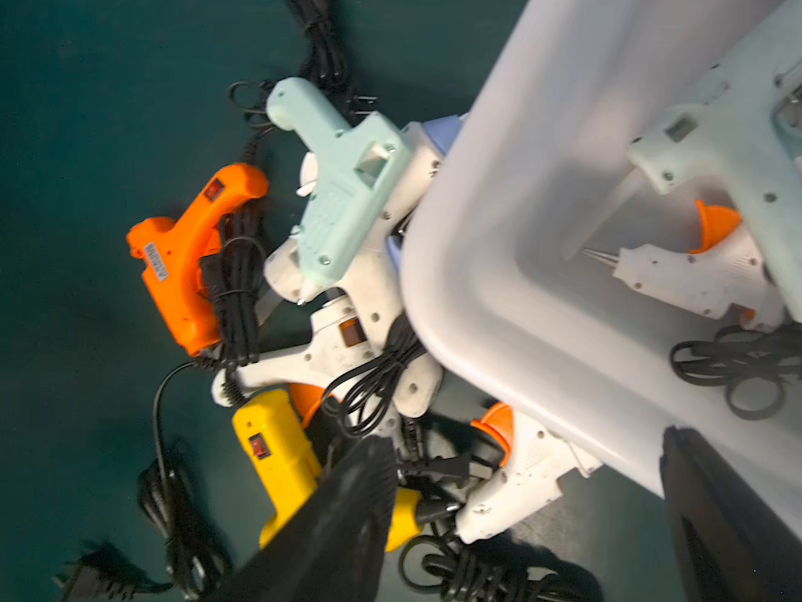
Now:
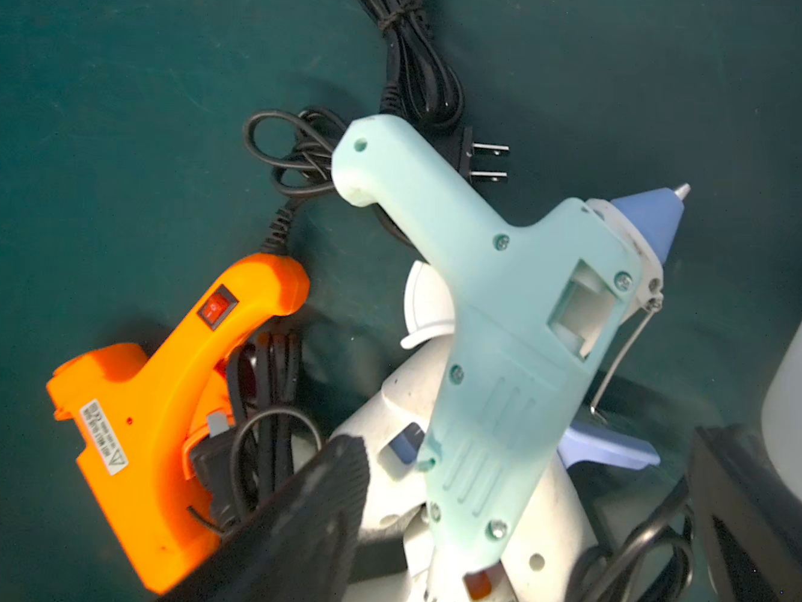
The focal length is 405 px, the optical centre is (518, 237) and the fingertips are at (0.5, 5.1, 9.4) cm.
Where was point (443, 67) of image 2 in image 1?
[335, 52]
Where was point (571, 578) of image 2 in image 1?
[392, 326]
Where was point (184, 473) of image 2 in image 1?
[197, 279]
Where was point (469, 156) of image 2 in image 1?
[350, 102]
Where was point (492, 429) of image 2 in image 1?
[326, 217]
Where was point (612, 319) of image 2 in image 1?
[385, 168]
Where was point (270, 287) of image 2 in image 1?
[243, 180]
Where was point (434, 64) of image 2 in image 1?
[328, 49]
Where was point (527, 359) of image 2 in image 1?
[343, 186]
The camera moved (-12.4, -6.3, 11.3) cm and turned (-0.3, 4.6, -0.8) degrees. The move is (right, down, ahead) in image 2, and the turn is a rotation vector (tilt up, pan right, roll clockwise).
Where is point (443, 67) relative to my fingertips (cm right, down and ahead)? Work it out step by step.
Same point in image 1: (335, 52)
Lens distortion: small
With the camera's turn undone = (335, 52) rotated by (0.3, -4.6, 0.8) degrees = (297, 39)
Shift in x = 297 − 443 = -146 px
Pixels from centre = 297 − 518 = -221 px
Depth = (focal length × move right − pixels from centre × move ahead) / shift = (405 × (-12.4) − (-221) × 11.3) / (-146) = (-5022 − (-2497.3)) / (-146) = -2524.7 / (-146) = 17.3 cm
Right of the camera ≈ -3.2 cm
Down from the camera ≈ -6.8 cm
From the fingertips = (right, down, depth) − fingertips = (-3.2, -6.8, 17.3) − (0.5, 5.1, 9.4) = (-3.7, -11.9, 7.9) cm
Would the fingertips close on that exact spot? no
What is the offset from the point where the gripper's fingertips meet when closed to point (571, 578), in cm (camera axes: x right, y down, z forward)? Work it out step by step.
Same point in image 1: (392, 326)
Lens distortion: small
With the camera's turn undone = (392, 326) rotated by (0.3, -4.6, 0.8) degrees = (354, 324)
Shift in y = 324 − 578 = -254 px
Pixels from centre = 324 − 237 = 87 px
Depth = (focal length × move down − pixels from centre × move ahead) / shift = (405 × (-6.3) − 87 × 11.3) / (-254) = (-2551.5 − 983.1) / (-254) = -3534.6 / (-254) = 13.9 cm
Right of the camera ≈ 1.8 cm
Down from the camera ≈ 10.9 cm
From the fingertips = (right, down, depth) − fingertips = (1.8, 10.9, 13.9) − (0.5, 5.1, 9.4) = (1.3, 5.8, 4.5) cm
Would the fingertips close on that exact spot? no
